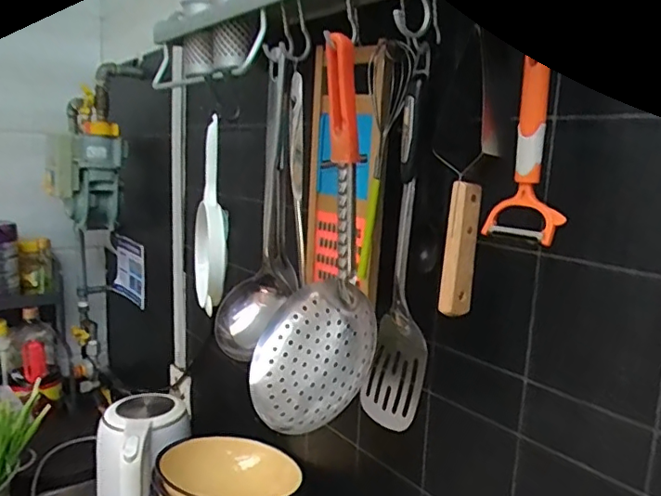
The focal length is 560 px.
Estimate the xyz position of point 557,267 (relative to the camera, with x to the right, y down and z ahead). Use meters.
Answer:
(0.190, 0.017, 0.469)

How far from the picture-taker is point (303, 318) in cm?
55.6

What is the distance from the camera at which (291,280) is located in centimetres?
59.9

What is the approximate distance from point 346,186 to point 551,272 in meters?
0.190

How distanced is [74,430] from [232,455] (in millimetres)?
531

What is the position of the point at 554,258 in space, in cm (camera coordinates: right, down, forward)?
(18.6, 0.9, 46.7)

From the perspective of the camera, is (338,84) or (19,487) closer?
(338,84)

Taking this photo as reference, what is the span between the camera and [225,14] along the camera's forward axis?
0.643 m

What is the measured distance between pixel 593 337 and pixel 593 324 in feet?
0.035

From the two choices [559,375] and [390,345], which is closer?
[559,375]

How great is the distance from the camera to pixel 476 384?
0.538 meters

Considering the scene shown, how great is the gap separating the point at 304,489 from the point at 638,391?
45.5 cm

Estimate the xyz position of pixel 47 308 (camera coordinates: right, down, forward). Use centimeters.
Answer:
(-67.6, 14.5, 134.3)

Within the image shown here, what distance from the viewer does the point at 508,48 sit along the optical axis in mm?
427

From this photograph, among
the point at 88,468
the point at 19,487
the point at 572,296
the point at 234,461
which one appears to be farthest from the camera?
the point at 88,468

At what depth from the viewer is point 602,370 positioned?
1.455 feet

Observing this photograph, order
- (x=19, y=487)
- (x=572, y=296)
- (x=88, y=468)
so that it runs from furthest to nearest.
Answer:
(x=88, y=468), (x=19, y=487), (x=572, y=296)

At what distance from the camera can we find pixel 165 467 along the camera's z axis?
754 millimetres

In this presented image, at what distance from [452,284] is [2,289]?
118.7 centimetres

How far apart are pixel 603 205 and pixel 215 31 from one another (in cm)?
49.3

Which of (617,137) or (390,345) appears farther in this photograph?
(390,345)

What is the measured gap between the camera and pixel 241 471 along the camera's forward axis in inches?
30.85

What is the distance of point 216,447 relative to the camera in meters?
0.800
